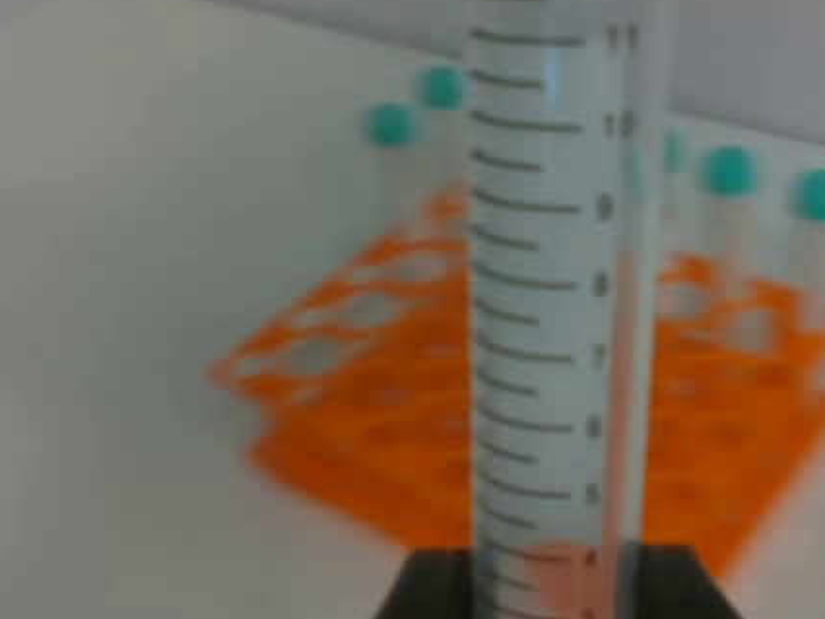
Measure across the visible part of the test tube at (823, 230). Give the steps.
Actual size ≈ 6.4 cm
Edge pixels: (823, 169), (823, 328)
Size in pixels = 328 − 169 = 159 px
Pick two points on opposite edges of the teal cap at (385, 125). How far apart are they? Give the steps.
Actual size ≈ 2.2 cm
Edge pixels: (363, 125), (416, 125)
Size in pixels = 416 − 363 = 53 px
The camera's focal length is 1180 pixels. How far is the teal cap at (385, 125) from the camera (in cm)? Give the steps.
Depth = focal length × actual size ÷ size in pixels = 1180 × 2.2 ÷ 53 = 49.0 cm
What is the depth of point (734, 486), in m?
0.41
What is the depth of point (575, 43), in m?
0.09
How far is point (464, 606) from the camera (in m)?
0.10
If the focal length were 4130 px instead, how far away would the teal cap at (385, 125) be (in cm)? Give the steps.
Depth = focal length × actual size ÷ size in pixels = 4130 × 2.2 ÷ 53 = 171.4 cm
